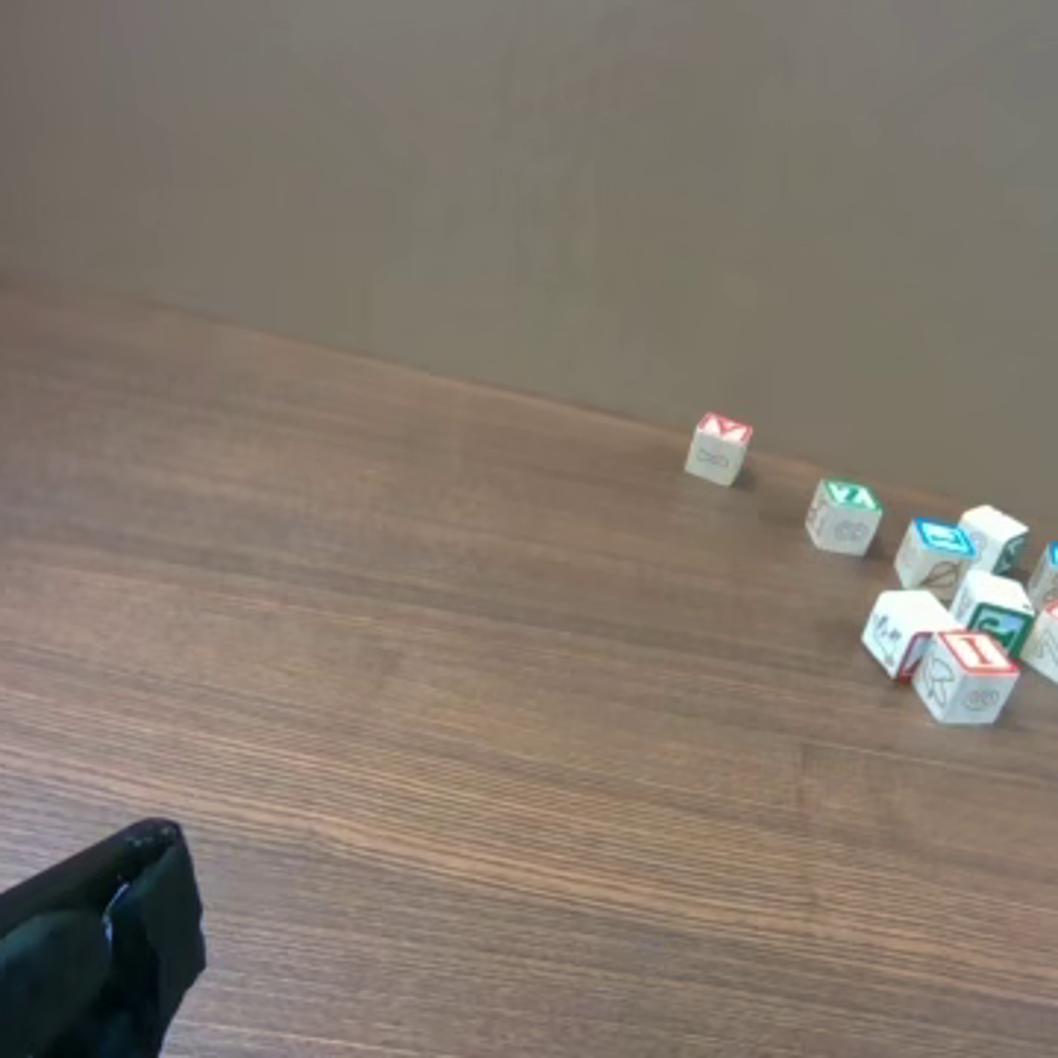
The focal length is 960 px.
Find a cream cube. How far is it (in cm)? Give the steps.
Position in the image: (909, 618)
Edges: (875, 657), (931, 597)
Span in pixels = √((931 − 875)² + (657 − 597)²) = 82 px
Actual span ≈ 3.9 cm
Distance from the camera = focal length × actual span / span in pixels = 960 × 3.9 / 82 = 45.7 cm
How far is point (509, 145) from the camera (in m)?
0.551
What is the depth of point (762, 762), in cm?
37.5
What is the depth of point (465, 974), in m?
0.267
